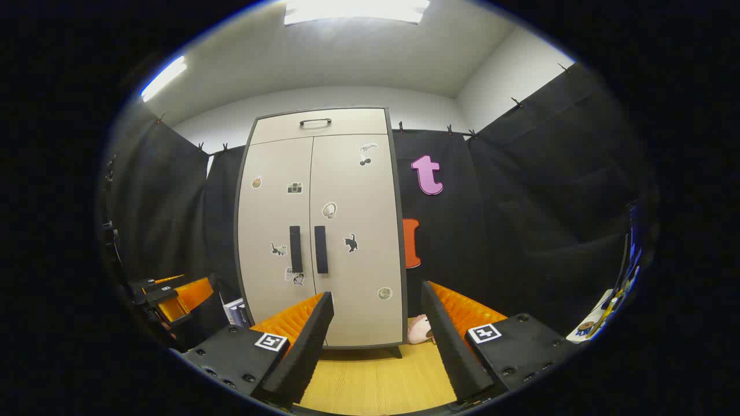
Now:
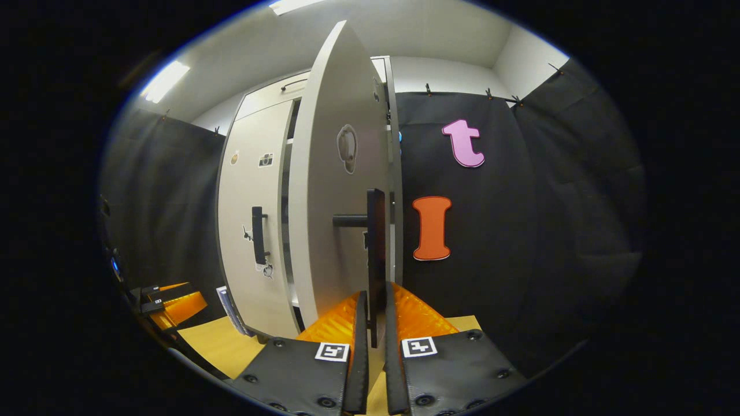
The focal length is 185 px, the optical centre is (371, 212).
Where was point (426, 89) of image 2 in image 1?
[400, 127]
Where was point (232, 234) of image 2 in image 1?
[254, 250]
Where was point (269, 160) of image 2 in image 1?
[298, 189]
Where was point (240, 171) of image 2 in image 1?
[265, 195]
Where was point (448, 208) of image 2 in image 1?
[417, 227]
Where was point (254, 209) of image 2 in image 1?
[292, 228]
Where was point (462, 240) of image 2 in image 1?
[429, 250]
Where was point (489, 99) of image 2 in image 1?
[450, 135]
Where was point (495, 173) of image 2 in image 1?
[451, 198]
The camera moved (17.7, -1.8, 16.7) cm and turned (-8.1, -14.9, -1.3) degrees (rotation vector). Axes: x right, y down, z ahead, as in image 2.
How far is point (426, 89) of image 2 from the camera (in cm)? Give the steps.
Same point in image 1: (400, 127)
Lens distortion: too large to triangulate
Estimated depth ≈ 86.2 cm
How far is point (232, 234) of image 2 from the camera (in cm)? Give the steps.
Same point in image 1: (254, 250)
Lens distortion: too large to triangulate
Estimated depth ≈ 42.1 cm
